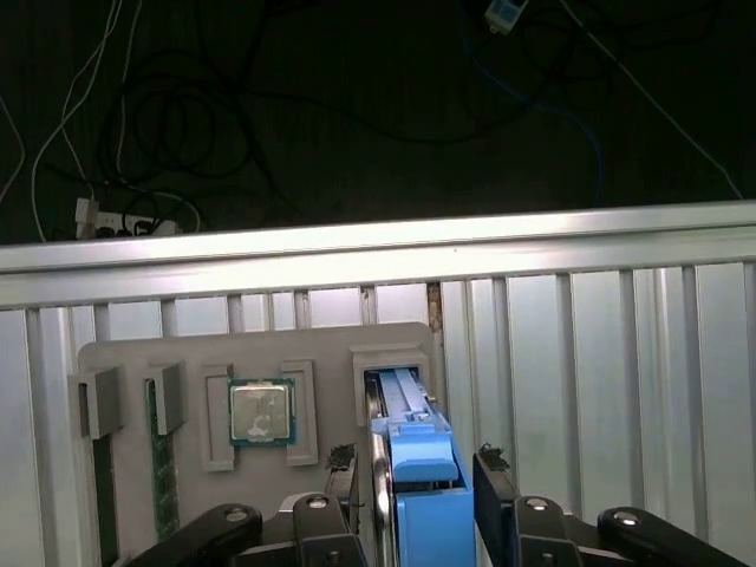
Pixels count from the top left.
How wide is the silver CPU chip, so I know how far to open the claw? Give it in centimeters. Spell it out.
three centimetres
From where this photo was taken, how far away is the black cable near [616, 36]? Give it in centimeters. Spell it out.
one hundred ten centimetres
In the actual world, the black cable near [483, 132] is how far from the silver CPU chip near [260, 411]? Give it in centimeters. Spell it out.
one hundred centimetres
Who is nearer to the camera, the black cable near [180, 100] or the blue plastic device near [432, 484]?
the blue plastic device
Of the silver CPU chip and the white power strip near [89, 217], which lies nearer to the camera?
the silver CPU chip
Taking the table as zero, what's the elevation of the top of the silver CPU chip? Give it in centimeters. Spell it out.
two centimetres
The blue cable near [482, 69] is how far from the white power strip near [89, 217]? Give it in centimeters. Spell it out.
ninety-seven centimetres
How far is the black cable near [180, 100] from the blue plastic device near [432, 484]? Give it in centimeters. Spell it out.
one hundred seventeen centimetres
